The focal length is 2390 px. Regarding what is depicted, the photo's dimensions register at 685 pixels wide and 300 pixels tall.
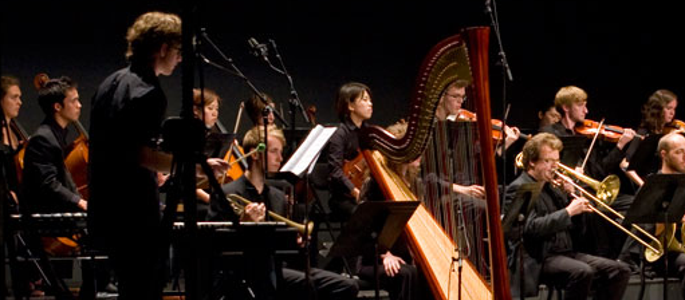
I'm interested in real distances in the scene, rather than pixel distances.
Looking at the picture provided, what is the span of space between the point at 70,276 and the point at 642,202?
4.24m

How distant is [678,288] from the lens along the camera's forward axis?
16.6 meters

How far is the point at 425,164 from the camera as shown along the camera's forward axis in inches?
456

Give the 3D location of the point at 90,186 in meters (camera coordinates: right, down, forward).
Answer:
(-0.90, 0.13, 8.57)

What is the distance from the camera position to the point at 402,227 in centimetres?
1136

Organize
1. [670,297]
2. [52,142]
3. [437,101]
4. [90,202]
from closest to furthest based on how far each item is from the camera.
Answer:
[90,202] < [437,101] < [52,142] < [670,297]

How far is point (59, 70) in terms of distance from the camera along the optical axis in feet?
59.1

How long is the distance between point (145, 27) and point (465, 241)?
3681 millimetres

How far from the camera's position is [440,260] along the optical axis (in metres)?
11.9

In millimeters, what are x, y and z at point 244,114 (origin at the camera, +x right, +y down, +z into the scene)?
(-793, -288, 19392)

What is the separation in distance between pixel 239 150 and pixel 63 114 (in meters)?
1.35

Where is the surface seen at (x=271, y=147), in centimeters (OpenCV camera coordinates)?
(-39, -1, 1326)

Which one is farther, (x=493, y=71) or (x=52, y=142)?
(x=493, y=71)

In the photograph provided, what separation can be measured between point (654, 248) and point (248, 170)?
320 centimetres

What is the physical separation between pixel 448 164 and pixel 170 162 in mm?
3293

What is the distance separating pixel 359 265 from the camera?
13.8 m

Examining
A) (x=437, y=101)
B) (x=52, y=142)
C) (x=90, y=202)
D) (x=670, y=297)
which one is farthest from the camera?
(x=670, y=297)

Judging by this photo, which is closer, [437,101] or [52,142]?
[437,101]

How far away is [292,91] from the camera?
13.0 meters

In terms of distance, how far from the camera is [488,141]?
34.1 ft

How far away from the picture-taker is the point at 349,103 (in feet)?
49.5

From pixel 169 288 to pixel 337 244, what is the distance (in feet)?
11.9

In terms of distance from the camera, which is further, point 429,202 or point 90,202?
point 429,202
